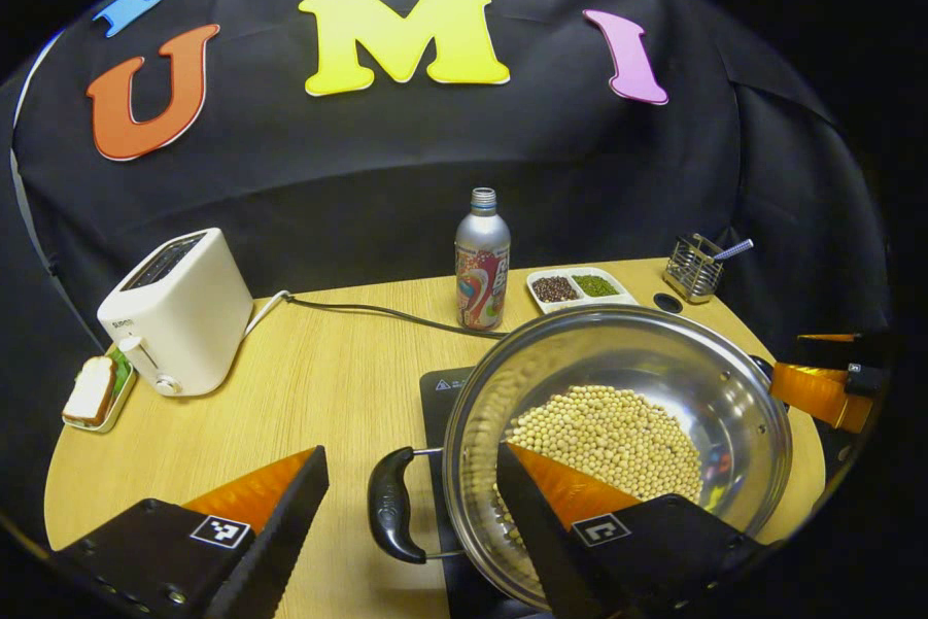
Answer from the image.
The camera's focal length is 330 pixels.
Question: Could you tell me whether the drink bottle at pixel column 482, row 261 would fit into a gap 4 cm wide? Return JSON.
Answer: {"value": false}

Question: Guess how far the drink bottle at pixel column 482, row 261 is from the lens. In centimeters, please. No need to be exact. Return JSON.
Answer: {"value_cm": 33}

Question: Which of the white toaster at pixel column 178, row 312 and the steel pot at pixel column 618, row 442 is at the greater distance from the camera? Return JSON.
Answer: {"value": "white toaster"}

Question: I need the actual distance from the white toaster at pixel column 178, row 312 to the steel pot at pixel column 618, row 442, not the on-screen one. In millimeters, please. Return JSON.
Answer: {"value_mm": 418}

